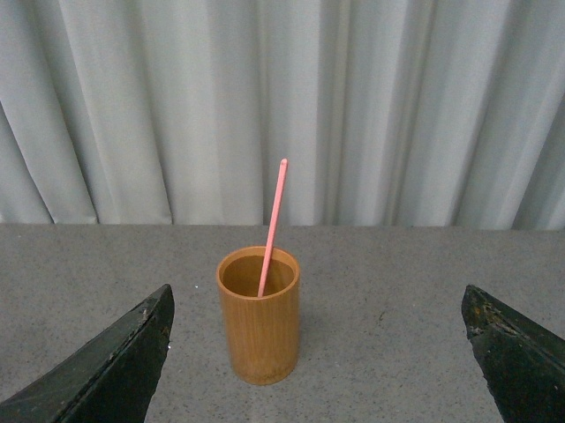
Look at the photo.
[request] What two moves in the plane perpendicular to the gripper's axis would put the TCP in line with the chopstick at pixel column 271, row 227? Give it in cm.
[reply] left: 2.0 centimeters, then down: 12.6 centimeters
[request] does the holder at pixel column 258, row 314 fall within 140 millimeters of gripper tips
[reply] no
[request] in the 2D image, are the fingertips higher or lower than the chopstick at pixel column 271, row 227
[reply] lower
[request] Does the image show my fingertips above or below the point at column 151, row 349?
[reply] above
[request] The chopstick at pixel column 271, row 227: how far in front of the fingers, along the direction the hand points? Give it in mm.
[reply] 237 millimeters
